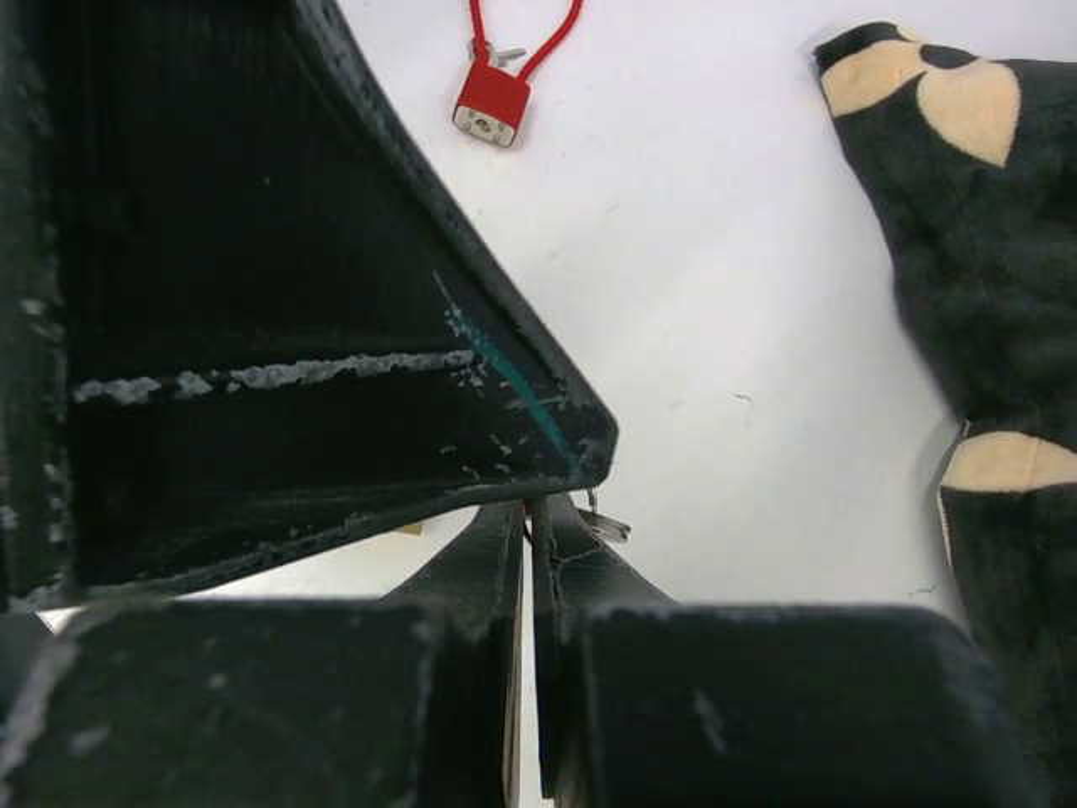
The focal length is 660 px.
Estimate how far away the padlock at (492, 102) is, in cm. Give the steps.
True size ~ 3.5 cm
Opposite edges: (478, 137), (505, 72)
Apparent size = sqrt((505 - 478)**2 + (137 - 72)**2) = 70 px
Distance = focal length * true size / apparent size = 660 * 3.5 / 70 = 33.0 cm
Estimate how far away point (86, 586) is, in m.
0.064
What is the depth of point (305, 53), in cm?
6.4
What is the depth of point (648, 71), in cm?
37.1
